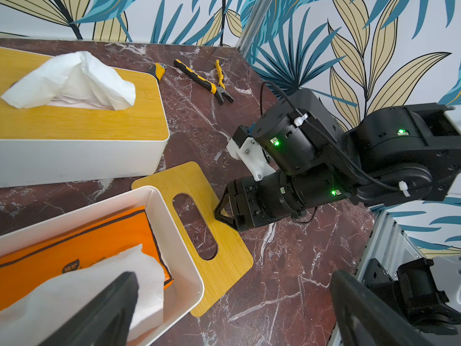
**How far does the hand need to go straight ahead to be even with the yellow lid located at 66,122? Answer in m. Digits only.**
0.160

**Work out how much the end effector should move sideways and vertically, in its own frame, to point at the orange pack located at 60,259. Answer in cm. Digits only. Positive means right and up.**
[-15.4, -6.4]

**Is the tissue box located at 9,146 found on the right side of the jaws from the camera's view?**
no

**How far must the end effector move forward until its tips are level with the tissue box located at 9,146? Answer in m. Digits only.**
0.124

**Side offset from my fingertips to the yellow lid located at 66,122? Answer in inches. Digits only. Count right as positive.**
-7.4

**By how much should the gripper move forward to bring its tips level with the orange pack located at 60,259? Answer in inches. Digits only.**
2.5

